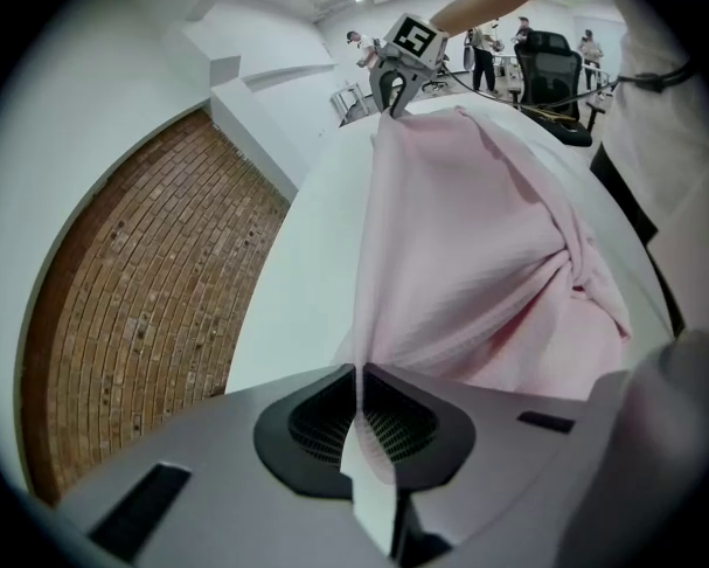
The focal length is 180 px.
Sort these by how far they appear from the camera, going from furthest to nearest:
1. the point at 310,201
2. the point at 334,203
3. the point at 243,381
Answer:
the point at 310,201 > the point at 334,203 > the point at 243,381

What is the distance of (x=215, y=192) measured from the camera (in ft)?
3.228

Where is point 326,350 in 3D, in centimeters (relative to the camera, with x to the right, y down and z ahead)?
(-3.0, 7.1, 18.3)

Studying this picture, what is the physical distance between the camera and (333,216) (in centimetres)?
27.8

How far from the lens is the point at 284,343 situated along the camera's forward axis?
0.697 ft

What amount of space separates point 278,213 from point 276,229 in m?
0.178

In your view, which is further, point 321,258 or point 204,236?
point 204,236

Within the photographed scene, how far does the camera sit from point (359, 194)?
10.93 inches

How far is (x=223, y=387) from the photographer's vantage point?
919 millimetres

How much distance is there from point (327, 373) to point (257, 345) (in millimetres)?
191

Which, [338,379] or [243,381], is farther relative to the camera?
[243,381]

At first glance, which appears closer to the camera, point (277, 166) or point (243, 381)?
point (243, 381)

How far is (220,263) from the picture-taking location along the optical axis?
1.032 m

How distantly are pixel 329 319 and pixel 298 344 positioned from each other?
0.052 metres

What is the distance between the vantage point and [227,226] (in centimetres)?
108.5

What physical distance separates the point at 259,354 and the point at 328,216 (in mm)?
240

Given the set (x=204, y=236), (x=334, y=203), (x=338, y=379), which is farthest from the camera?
(x=204, y=236)

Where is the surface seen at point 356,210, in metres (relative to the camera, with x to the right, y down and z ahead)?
(0.003, -0.113, 0.260)

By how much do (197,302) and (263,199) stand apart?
1.017 metres

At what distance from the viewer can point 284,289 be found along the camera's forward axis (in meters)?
0.253

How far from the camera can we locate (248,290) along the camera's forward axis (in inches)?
48.06

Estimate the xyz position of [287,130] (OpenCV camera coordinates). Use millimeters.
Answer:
(-822, -1874, 1666)

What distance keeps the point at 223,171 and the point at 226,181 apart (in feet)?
0.299
